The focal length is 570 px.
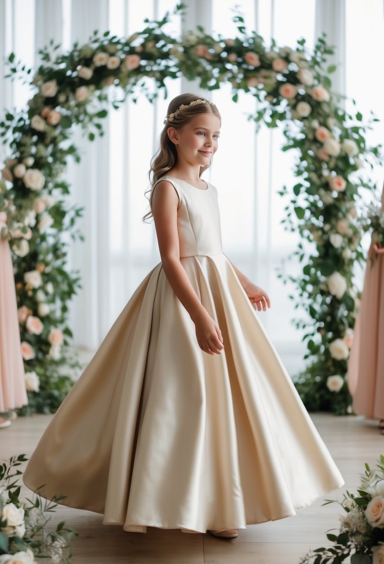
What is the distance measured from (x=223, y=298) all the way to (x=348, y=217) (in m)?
1.81

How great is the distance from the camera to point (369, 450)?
291 centimetres

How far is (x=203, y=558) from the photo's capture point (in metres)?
1.88

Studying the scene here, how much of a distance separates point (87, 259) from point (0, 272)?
1.89m

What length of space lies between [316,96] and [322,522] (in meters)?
2.41

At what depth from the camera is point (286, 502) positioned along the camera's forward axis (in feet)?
5.90

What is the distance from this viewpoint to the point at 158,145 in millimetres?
4746

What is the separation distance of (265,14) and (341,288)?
2.53 metres

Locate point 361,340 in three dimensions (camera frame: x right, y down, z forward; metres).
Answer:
(1.00, 0.34, 3.35)

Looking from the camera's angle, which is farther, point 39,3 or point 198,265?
point 39,3

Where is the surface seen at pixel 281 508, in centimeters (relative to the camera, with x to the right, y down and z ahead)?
(28, 71, 180)

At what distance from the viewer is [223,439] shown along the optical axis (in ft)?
6.10

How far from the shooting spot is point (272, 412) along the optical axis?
2023 mm

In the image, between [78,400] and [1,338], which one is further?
[1,338]

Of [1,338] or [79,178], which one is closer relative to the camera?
[1,338]

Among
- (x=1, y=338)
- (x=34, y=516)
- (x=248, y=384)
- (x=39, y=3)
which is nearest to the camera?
(x=34, y=516)

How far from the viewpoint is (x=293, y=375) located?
4.22 m

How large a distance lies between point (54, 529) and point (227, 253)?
3437 millimetres

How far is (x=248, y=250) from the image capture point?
5164 millimetres

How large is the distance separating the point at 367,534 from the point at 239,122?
394cm

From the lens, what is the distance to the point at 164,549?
1.95 m

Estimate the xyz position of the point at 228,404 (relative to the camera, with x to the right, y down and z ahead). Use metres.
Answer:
(0.12, 0.40, 1.88)

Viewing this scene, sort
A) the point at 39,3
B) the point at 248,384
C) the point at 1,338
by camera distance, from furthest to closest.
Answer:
the point at 39,3, the point at 1,338, the point at 248,384
